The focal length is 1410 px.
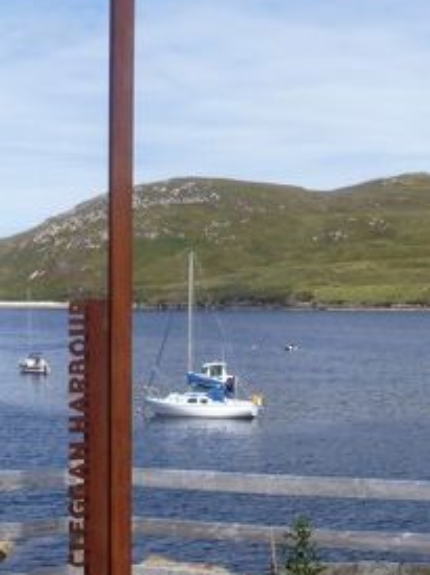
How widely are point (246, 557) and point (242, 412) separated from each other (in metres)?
44.8

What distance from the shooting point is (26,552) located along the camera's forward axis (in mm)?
29659

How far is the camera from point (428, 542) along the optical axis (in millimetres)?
8534

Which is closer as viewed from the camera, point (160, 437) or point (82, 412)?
point (82, 412)

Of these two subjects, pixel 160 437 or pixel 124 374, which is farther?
pixel 160 437

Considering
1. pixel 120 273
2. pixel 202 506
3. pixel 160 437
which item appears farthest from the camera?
pixel 160 437

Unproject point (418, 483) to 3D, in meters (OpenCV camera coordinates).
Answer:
(1.27, 1.23, 8.87)

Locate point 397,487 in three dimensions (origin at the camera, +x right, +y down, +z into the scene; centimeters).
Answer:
(112, 123, 867)

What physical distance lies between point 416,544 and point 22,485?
8.45 ft

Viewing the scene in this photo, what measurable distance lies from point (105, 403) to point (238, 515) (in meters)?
27.5

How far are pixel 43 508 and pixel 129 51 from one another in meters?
29.2

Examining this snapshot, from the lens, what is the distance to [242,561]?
23674mm

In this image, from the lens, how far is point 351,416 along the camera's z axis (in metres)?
68.9

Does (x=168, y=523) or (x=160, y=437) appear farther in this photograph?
(x=160, y=437)

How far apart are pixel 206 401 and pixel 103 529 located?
6104 cm

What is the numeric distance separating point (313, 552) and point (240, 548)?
17.3 metres

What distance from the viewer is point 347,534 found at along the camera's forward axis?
8.92 metres

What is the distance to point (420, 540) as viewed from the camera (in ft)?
28.1

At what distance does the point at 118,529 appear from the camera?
8.46 meters

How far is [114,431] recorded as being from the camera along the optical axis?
8.47 metres

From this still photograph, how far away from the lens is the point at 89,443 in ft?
27.8

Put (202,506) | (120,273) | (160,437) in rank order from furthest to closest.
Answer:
(160,437), (202,506), (120,273)

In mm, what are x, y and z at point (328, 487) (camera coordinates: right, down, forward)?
(706, 1250, 8829)
